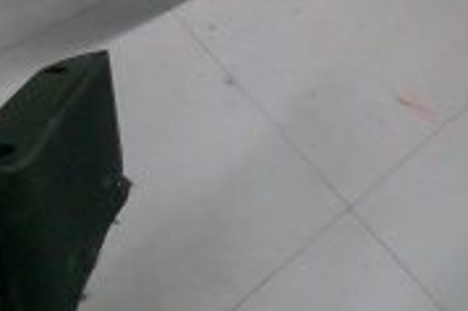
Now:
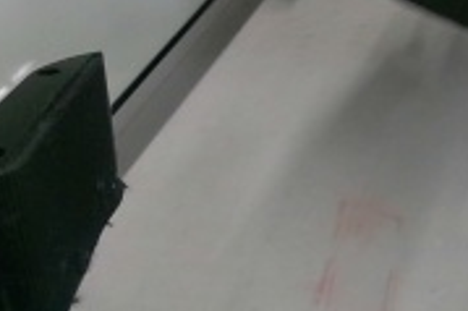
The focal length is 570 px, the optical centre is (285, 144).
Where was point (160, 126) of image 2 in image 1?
out of view
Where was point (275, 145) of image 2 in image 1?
out of view
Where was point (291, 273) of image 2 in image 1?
out of view
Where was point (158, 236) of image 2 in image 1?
out of view
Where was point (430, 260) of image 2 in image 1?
out of view
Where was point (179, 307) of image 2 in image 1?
out of view
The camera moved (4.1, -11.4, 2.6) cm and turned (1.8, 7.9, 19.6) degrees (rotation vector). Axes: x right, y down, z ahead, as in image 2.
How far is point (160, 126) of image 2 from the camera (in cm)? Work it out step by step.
Match in image 1: out of view, so can't triangulate
Depth ≈ 21.9 cm
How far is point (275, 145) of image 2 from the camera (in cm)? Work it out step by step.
Match in image 1: out of view, so can't triangulate
Depth ≈ 22.4 cm
